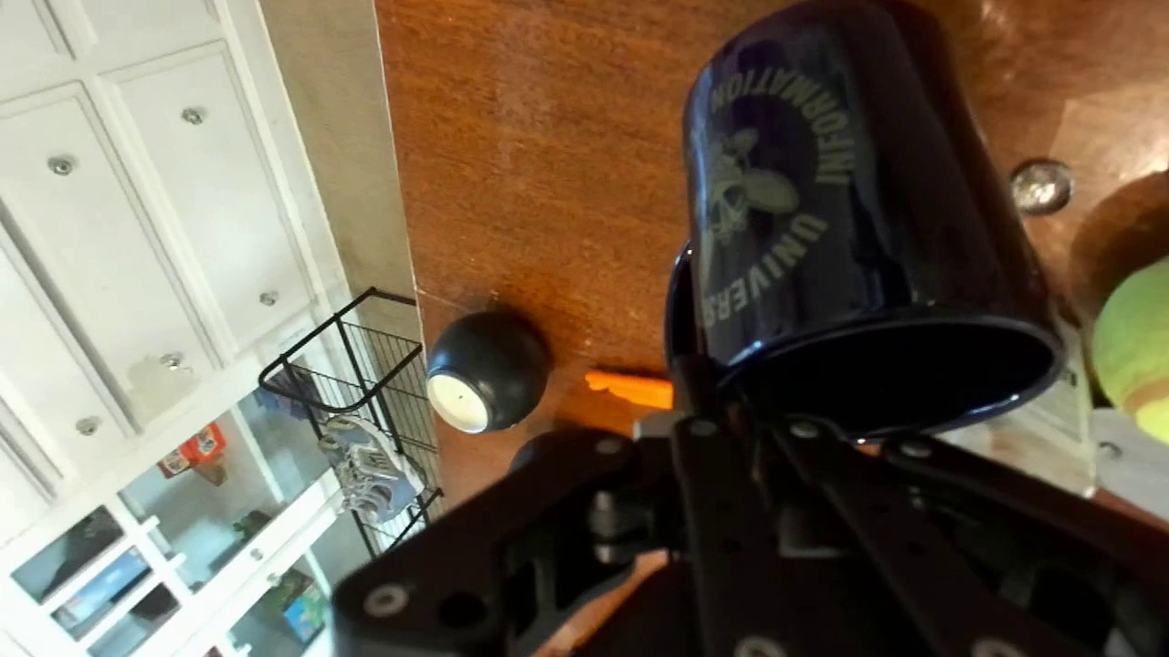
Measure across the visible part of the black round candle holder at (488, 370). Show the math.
Real span ≈ 6.7 cm
Opposite edges: (445, 328), (530, 414)
Span in the image = sqrt((530 - 445)^2 + (414 - 328)^2) = 121 px
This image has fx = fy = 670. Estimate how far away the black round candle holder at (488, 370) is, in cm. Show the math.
Distance from the camera = focal length * real span / span in the image = 670 * 6.7 / 121 = 37.1 cm
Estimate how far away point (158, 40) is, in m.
1.23
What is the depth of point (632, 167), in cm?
29.6
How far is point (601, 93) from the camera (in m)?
0.28
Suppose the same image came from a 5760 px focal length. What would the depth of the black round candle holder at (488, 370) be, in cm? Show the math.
Distance from the camera = focal length * real span / span in the image = 5760 * 6.7 / 121 = 318.9 cm
